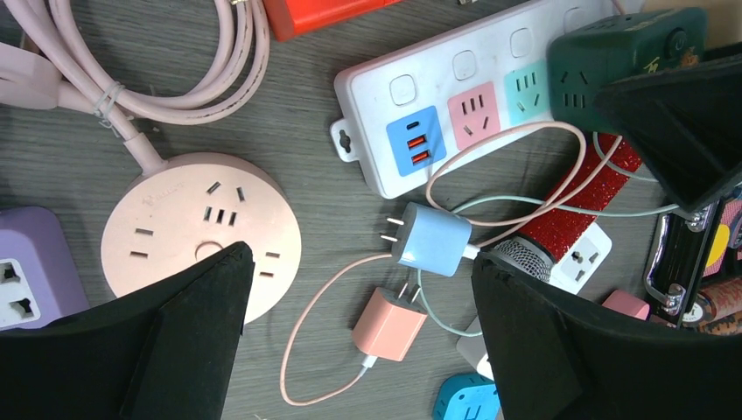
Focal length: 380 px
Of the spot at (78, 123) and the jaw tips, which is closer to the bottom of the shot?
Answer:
The jaw tips
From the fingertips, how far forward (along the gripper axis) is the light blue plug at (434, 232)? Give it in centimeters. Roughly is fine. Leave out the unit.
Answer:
7
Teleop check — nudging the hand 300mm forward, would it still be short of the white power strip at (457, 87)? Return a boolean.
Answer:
False
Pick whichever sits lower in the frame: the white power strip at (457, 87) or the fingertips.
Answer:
The fingertips
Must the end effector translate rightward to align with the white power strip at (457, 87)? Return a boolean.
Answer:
True
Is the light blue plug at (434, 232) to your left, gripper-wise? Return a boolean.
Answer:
False
